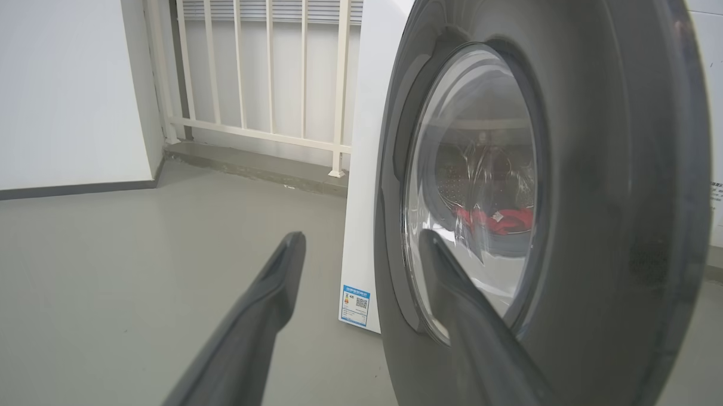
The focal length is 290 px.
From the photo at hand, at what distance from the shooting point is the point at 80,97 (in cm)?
113.4

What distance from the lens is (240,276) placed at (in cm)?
85.6

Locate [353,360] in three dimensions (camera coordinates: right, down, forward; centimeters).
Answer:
(-1.7, 34.5, 64.1)

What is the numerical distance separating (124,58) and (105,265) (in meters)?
0.850

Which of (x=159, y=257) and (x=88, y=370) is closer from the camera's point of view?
(x=88, y=370)

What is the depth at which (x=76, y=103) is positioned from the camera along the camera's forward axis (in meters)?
1.138

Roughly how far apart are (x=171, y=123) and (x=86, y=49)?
1.530 feet

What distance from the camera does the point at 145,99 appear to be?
1.288m

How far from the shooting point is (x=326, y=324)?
723 mm

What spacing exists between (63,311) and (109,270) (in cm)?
16.3

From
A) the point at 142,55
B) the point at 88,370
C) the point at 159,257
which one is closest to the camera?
the point at 88,370

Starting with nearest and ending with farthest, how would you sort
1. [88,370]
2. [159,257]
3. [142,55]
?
[88,370]
[159,257]
[142,55]

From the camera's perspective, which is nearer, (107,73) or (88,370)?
(88,370)

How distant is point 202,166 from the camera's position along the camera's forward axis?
59.85 inches

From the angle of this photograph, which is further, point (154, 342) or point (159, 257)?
point (159, 257)

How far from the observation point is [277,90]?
1.262 metres

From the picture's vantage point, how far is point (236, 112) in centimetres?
137.3

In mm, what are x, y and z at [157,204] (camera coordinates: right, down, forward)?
(-865, 9, 1215)

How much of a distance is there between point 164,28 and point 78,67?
0.394 m

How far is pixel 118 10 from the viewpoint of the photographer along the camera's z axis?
1.044m

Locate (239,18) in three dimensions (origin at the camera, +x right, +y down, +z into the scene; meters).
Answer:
(-0.494, -0.750, 1.133)

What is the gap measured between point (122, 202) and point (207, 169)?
443mm

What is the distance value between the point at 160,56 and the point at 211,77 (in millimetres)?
281
